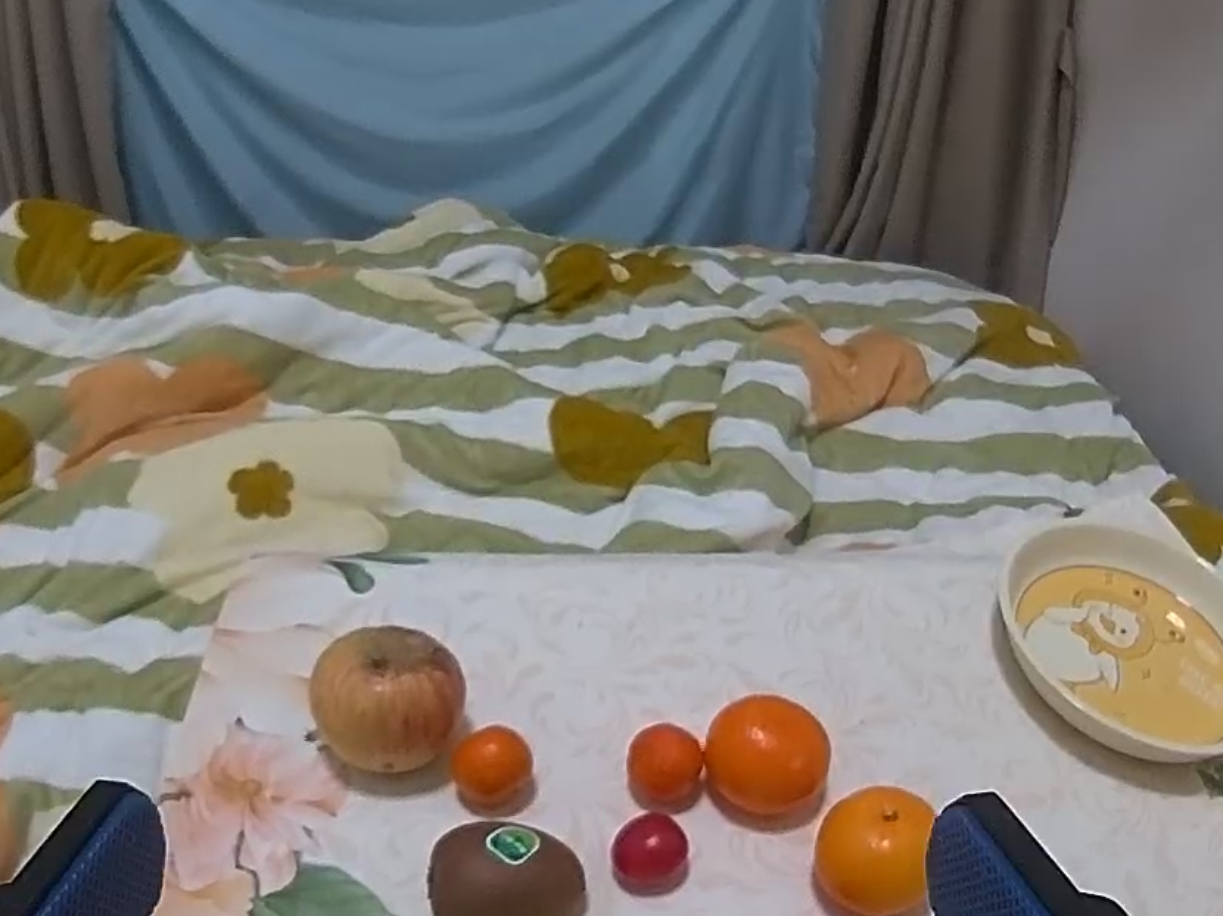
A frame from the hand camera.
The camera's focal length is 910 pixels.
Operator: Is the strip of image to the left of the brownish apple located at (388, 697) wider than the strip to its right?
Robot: No
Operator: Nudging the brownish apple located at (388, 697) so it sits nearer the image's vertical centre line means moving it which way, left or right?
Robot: Right
